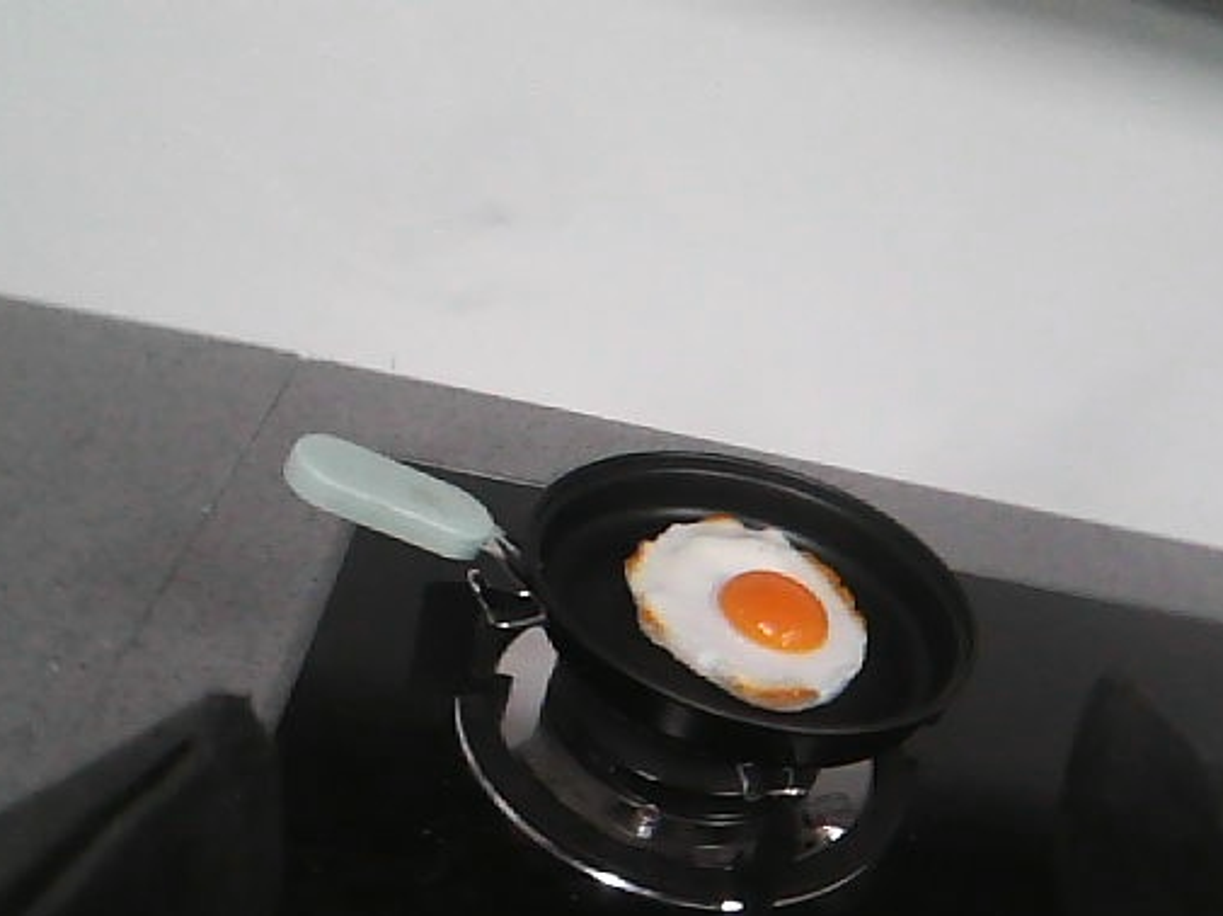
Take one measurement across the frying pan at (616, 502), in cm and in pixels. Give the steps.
Real span ≈ 22.5 cm
Opposite edges: (301, 439), (954, 690)
Apparent span = √((954 − 301)² + (690 − 439)²) = 700 px
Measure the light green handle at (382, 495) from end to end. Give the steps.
Real span ≈ 6.4 cm
Opposite edges: (288, 455), (489, 541)
Apparent span = √((489 − 288)² + (541 − 455)²) = 219 px
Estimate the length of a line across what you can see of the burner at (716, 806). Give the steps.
Real span ≈ 15.9 cm
Opposite edges: (456, 718), (874, 860)
Apparent span = √((874 − 456)² + (860 − 718)²) = 441 px
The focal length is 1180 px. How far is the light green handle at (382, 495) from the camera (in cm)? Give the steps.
Distance from the camera = focal length × real span / apparent span = 1180 × 6.4 / 219 = 34.5 cm
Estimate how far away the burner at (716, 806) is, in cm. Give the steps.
Distance from the camera = focal length × real span / apparent span = 1180 × 15.9 / 441 = 42.5 cm
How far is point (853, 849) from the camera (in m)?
0.430
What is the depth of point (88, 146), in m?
0.599
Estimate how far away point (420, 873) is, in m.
0.379
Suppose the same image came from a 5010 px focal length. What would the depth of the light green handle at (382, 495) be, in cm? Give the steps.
Distance from the camera = focal length × real span / apparent span = 5010 × 6.4 / 219 = 146.4 cm
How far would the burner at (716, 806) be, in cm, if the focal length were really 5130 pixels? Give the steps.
Distance from the camera = focal length × real span / apparent span = 5130 × 15.9 / 441 = 185.0 cm
